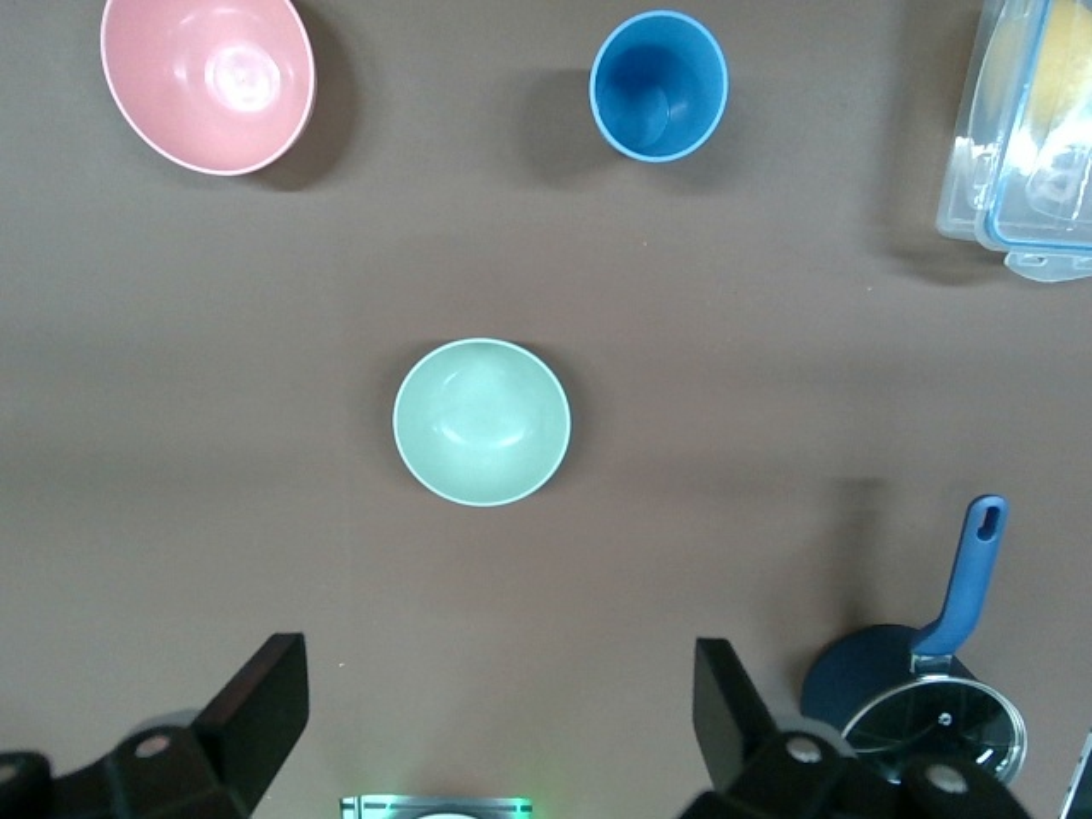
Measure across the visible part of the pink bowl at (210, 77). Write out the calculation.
Real size ≈ 13.3 cm
Edge pixels: (110, 87), (314, 87)
Size in the image = 314 - 110 = 204 px
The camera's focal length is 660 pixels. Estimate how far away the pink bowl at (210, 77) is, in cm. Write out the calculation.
Distance = focal length * real size / size in the image = 660 * 13.3 / 204 = 43.0 cm
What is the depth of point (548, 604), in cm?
61.7
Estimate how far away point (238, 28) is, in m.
0.452
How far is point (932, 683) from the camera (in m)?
0.542
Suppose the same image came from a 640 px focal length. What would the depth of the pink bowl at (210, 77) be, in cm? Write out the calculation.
Distance = focal length * real size / size in the image = 640 * 13.3 / 204 = 41.7 cm
